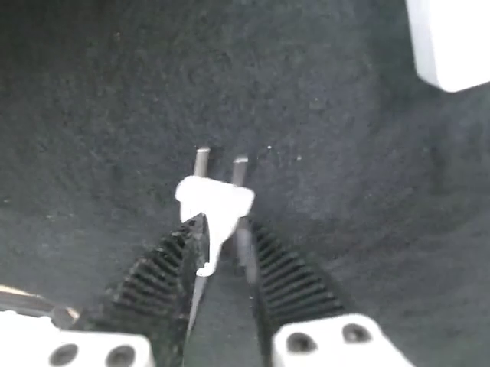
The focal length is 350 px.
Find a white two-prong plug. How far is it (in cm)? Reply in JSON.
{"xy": [225, 202], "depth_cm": 12.1}
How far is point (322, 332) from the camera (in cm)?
7.6
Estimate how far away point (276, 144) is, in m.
0.116
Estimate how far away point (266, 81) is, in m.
0.107
